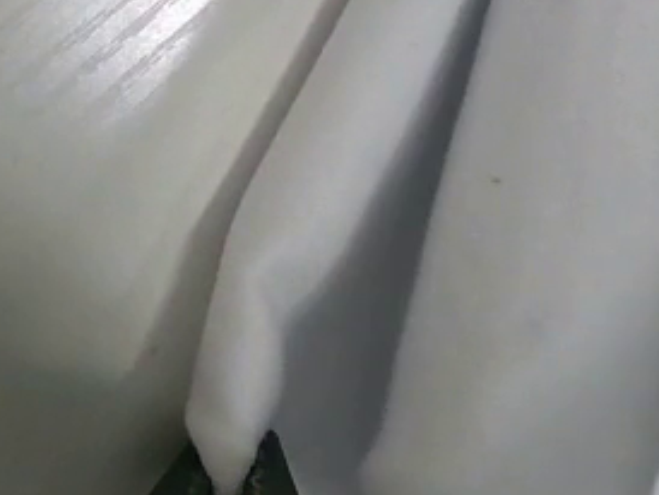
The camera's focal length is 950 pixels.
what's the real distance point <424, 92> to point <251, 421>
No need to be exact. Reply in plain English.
approx 6 cm
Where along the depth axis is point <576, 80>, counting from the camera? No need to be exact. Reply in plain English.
Approximately 17 cm.
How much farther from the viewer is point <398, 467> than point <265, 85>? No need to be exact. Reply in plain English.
Point <398, 467> sits 4 cm further back.
